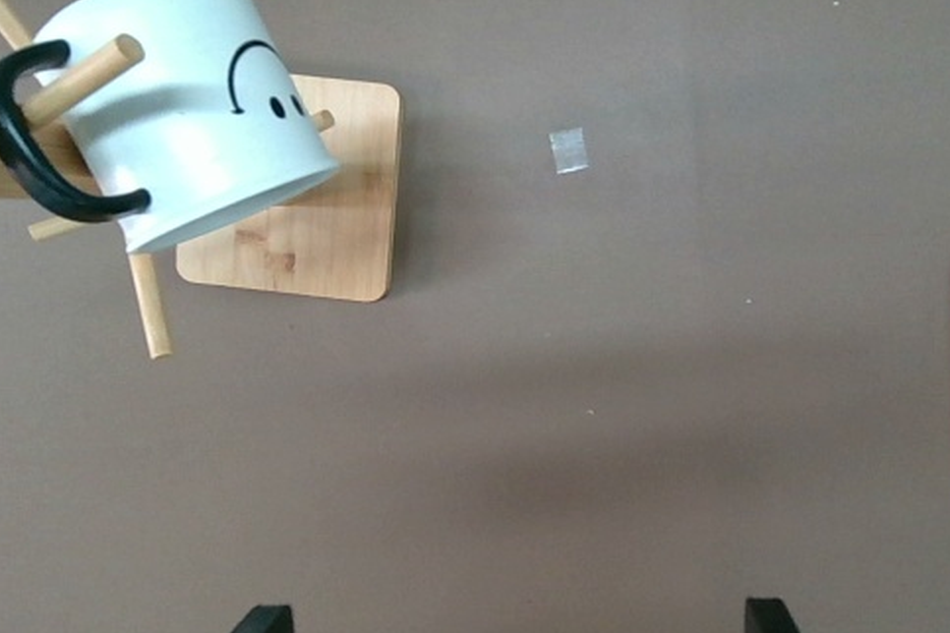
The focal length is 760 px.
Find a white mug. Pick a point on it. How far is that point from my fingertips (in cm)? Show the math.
Where the fingertips would meet: pixel (525, 619), depth ≈ 16.4 cm
White mug: pixel (197, 140), depth ≈ 28.8 cm
Forward = object depth - fingertip depth = 28.8 - 16.4 = 12.4 cm
Right of the fingertips ≈ -13.3 cm
Down from the fingertips ≈ -13.5 cm
Total distance = √(forward² + right² + down²) = √(12.4² + (-13.3)² + (-13.5)²) = 22.6 cm
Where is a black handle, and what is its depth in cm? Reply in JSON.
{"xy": [0, 115], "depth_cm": 25.4}
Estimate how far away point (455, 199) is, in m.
0.569
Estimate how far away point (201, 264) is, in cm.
57.6
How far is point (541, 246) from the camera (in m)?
0.572
